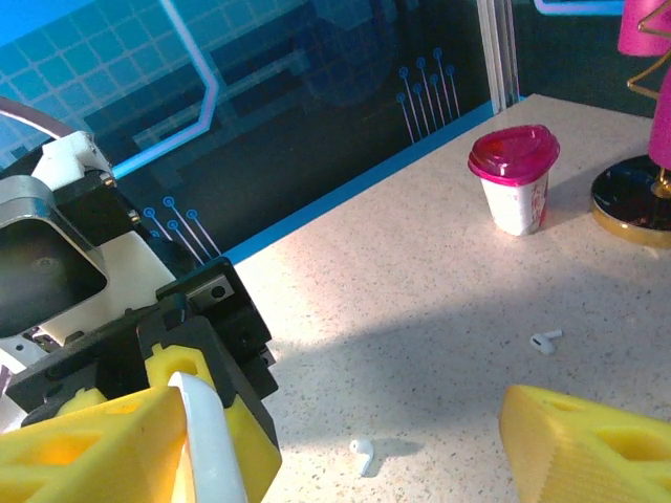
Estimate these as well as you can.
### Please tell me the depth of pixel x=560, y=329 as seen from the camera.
399 mm

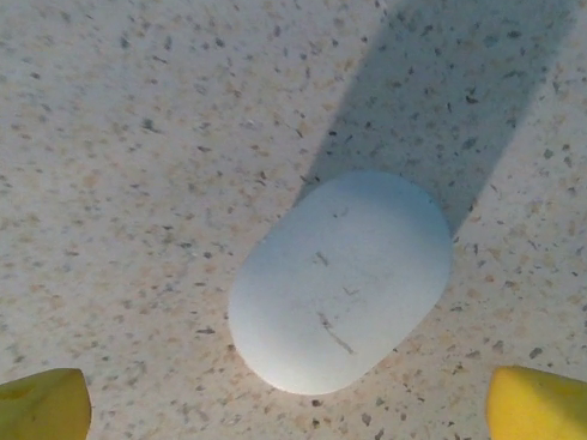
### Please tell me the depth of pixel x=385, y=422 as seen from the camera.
128 mm

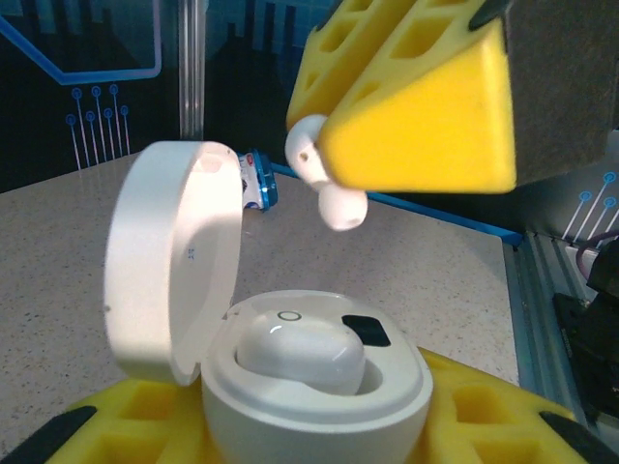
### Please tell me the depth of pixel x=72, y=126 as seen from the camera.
611 mm

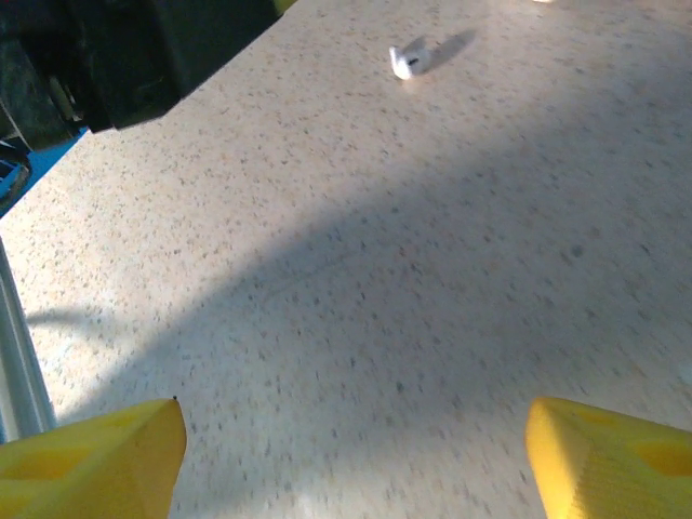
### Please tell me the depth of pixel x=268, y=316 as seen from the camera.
248 mm

